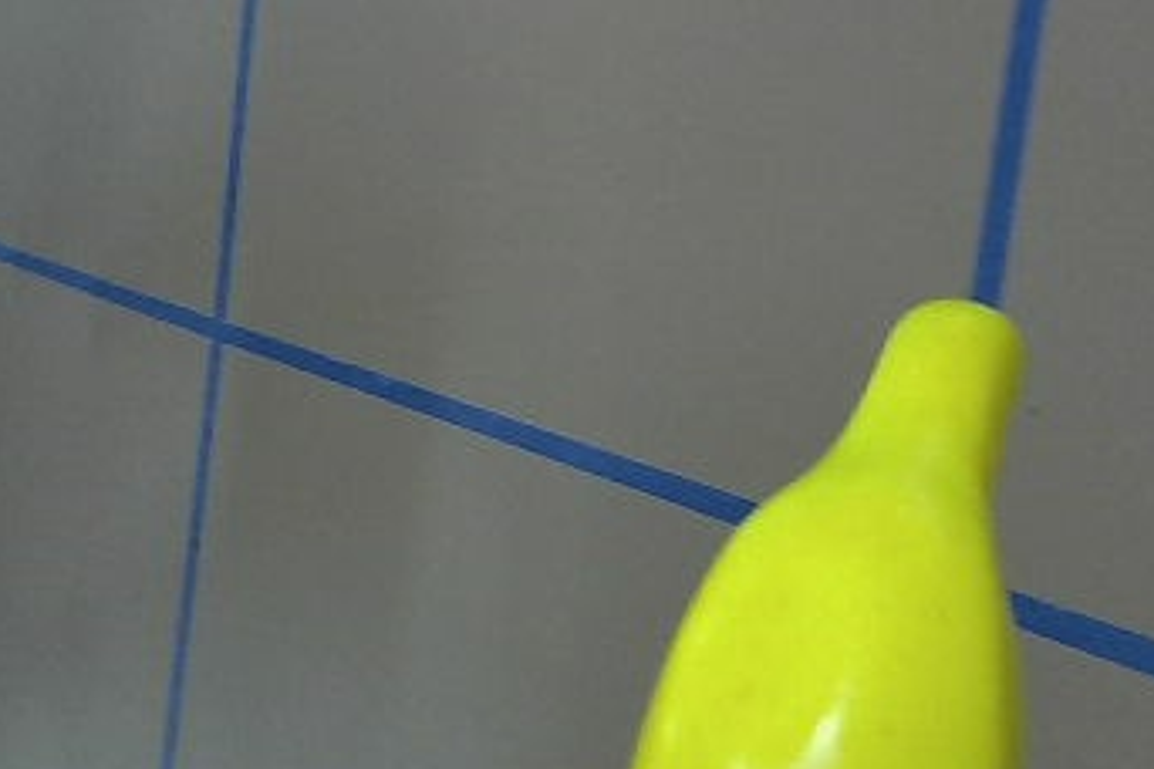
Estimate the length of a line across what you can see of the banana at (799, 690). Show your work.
Real span ≈ 3.0 cm
Endpoints: (661, 677), (1021, 711)
Span in the image = sqrt((1021 - 661)^2 + (711 - 677)^2) = 362 px
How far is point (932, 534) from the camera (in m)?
0.13
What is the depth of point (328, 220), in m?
0.67
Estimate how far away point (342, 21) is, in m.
0.67
